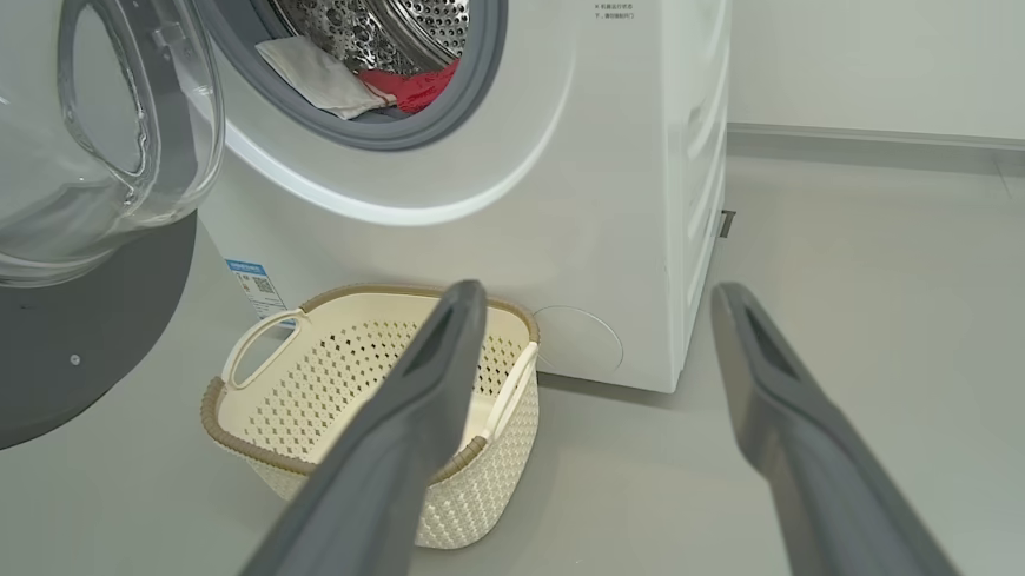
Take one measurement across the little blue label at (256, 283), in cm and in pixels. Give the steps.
Actual span ≈ 7.7 cm
Edge pixels: (242, 260), (274, 313)
Apparent span = √((274 - 242)² + (313 - 260)²) = 62 px
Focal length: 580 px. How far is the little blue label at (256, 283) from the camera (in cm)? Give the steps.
Depth = focal length · actual span / apparent span = 580 · 7.7 / 62 = 72.0 cm
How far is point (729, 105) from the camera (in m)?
0.984
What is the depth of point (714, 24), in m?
0.601
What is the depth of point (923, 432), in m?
0.547
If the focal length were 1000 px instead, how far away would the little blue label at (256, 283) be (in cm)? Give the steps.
Depth = focal length · actual span / apparent span = 1000 · 7.7 / 62 = 124.2 cm
